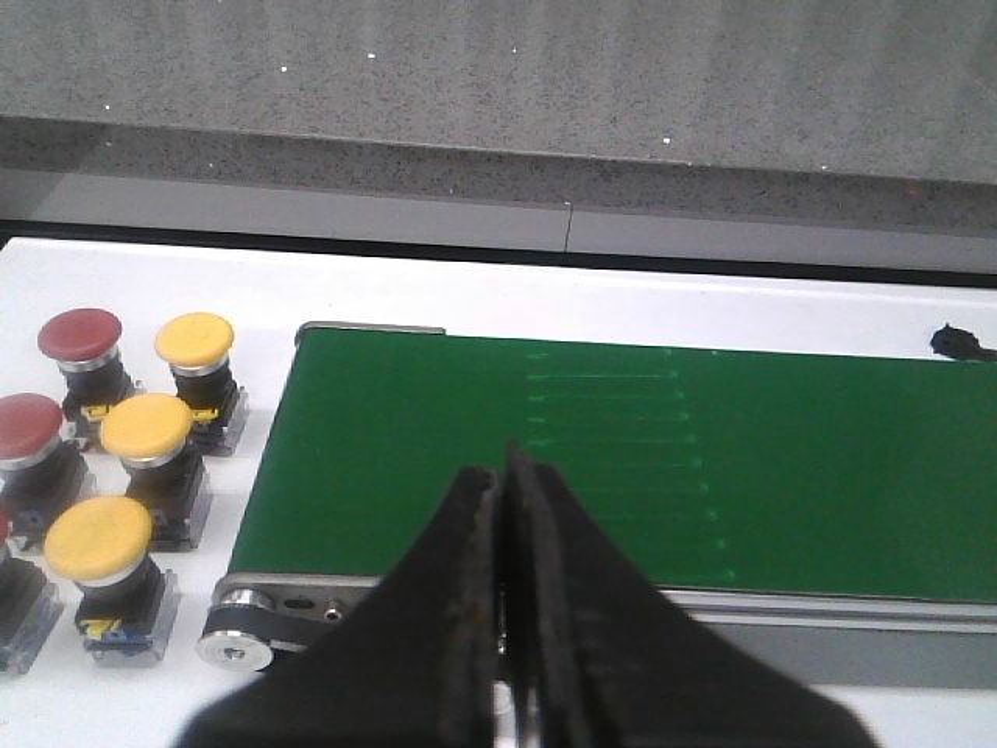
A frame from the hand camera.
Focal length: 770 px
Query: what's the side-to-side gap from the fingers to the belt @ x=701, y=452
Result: 10.0 centimeters right, roughly.
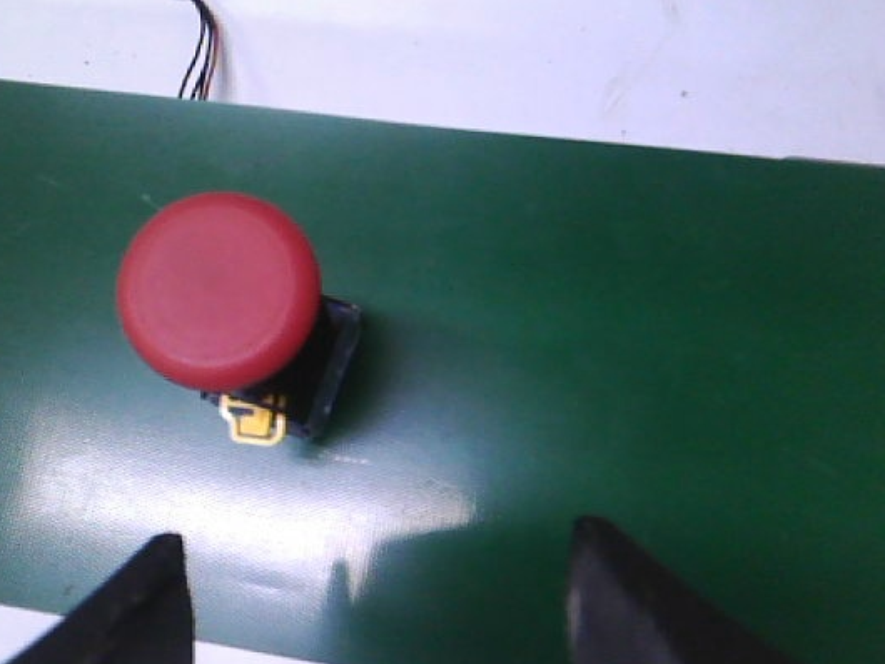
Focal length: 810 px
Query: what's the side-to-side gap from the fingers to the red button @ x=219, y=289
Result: 2.9 centimeters left, roughly.
